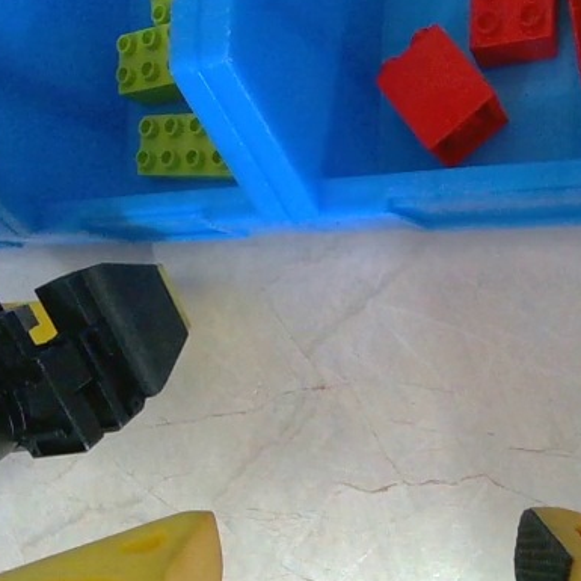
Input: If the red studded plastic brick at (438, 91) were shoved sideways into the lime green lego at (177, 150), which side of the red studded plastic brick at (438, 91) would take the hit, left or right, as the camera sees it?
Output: left
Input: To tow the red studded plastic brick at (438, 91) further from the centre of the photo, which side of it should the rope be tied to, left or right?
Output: right
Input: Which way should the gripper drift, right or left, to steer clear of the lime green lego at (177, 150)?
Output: right
